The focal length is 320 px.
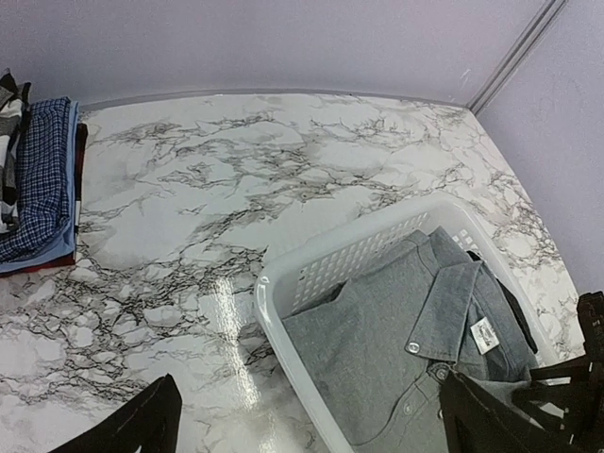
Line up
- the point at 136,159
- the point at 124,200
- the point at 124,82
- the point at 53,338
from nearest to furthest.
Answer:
1. the point at 53,338
2. the point at 124,200
3. the point at 136,159
4. the point at 124,82

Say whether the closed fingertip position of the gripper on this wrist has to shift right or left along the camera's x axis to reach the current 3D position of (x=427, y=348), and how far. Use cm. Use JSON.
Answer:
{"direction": "right", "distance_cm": 11.5}

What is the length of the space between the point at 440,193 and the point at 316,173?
0.577 feet

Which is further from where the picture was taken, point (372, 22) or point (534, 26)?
point (534, 26)

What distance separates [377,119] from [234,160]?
0.282 m

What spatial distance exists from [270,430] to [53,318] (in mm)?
251

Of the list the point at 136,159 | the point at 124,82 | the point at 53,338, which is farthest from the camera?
the point at 124,82

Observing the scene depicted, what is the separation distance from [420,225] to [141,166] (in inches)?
13.69

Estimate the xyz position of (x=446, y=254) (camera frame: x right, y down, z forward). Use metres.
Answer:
(0.152, 0.023, 0.326)

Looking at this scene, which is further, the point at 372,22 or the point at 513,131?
the point at 513,131

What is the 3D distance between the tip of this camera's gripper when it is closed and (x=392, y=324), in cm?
20.7

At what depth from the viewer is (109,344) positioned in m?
0.260

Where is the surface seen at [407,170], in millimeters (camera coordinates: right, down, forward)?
(162, -102, 496)

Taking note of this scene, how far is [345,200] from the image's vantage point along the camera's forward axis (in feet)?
1.403

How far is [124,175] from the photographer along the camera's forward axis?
1.159 ft

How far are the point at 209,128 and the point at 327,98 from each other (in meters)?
0.224

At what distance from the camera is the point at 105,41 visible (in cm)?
32.8

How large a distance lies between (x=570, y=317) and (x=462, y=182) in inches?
13.65

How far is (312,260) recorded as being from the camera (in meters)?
0.255

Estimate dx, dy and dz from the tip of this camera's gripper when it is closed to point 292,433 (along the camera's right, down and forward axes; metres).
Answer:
(-0.017, 0.143, 0.176)

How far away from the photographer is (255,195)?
391 mm

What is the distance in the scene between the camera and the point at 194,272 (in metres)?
0.323

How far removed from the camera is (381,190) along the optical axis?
0.456 meters

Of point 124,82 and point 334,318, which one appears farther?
point 124,82

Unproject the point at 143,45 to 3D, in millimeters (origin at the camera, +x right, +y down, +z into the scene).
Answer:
(-236, -269, 363)

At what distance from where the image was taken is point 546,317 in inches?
17.13

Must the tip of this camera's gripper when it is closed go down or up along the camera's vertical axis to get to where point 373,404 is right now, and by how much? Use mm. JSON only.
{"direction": "down", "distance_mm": 88}
